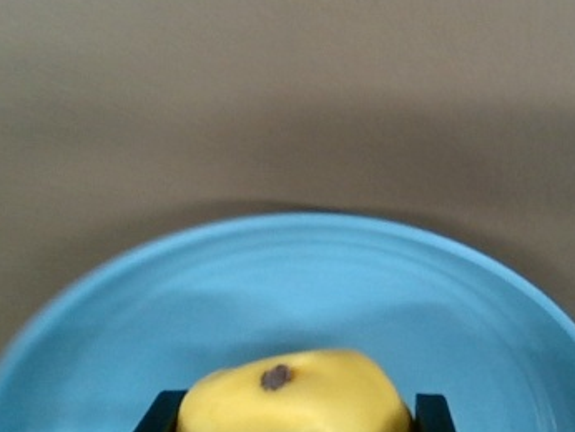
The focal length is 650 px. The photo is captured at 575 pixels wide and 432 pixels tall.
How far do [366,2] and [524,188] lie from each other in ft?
0.238

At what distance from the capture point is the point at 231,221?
17.7 cm

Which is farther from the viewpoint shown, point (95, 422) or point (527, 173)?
point (95, 422)

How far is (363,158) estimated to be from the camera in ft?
0.619

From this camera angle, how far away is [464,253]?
17.9 centimetres

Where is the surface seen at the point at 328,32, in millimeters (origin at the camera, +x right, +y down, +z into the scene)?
(12, -52, 179)

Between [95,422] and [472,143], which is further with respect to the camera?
[95,422]

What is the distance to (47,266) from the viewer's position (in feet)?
0.668

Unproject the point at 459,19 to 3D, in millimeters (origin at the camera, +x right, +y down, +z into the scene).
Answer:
(48, -56, 176)

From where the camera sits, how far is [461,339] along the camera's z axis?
0.643ft

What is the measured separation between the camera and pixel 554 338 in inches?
7.37

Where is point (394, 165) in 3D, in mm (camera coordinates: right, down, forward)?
(32, -15, 189)

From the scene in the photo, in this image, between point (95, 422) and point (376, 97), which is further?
point (95, 422)

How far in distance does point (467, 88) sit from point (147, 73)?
3.61 inches

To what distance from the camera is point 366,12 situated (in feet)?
0.579

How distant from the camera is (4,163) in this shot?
0.195 m

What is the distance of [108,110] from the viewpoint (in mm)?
188

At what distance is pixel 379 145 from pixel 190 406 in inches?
3.52

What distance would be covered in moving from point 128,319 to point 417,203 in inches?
3.67

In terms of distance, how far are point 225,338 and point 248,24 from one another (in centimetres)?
9.4

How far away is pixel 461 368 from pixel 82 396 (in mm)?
117
